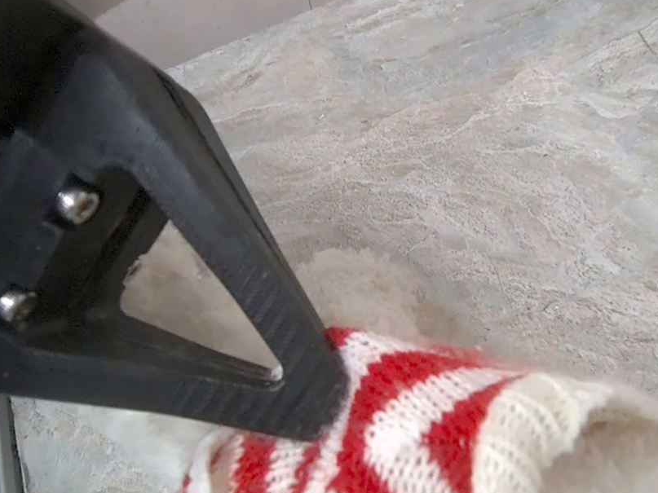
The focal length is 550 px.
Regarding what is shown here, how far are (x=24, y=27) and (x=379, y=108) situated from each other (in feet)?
1.180

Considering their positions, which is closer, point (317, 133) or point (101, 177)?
point (101, 177)

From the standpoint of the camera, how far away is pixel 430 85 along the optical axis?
44.3 cm

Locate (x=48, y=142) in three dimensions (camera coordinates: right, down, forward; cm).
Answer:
(-4.6, -1.6, 9.9)

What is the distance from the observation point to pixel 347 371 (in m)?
0.113

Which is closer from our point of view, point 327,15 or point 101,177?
point 101,177

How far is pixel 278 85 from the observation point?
0.489 m

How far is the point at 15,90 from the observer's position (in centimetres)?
9.6

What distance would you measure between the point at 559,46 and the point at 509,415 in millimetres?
425

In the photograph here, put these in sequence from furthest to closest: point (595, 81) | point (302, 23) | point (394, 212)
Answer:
point (302, 23) → point (595, 81) → point (394, 212)

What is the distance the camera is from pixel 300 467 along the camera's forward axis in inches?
4.37

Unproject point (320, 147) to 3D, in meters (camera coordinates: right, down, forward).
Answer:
(-0.004, -0.065, 0.416)

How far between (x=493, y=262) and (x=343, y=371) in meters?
0.216

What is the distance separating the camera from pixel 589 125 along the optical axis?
370 mm

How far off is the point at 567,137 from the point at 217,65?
323 millimetres

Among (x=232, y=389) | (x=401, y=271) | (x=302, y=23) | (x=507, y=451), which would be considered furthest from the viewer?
(x=302, y=23)

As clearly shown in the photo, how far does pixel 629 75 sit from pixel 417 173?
0.599ft

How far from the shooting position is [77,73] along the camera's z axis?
0.098m

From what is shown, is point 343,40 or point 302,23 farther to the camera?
point 302,23

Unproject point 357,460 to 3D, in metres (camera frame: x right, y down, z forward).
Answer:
(0.006, 0.037, 0.099)

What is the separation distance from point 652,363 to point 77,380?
0.245 metres

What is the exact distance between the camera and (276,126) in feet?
1.463

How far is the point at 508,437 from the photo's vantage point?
0.088 metres
